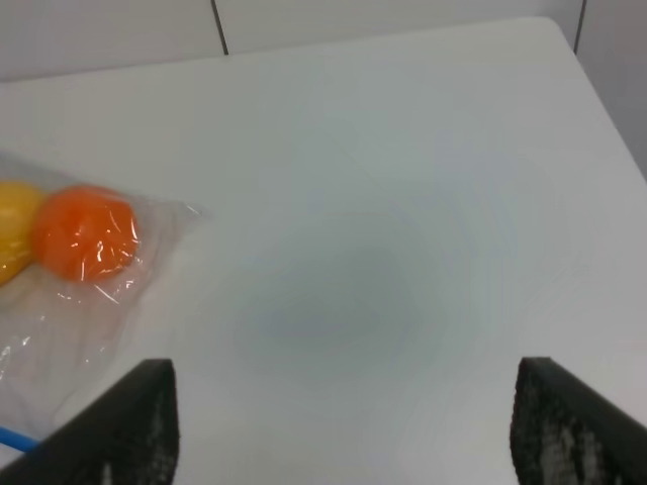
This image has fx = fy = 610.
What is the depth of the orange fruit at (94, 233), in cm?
47.6
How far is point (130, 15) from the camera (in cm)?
65.3
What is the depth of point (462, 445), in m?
0.372
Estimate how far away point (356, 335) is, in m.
0.428
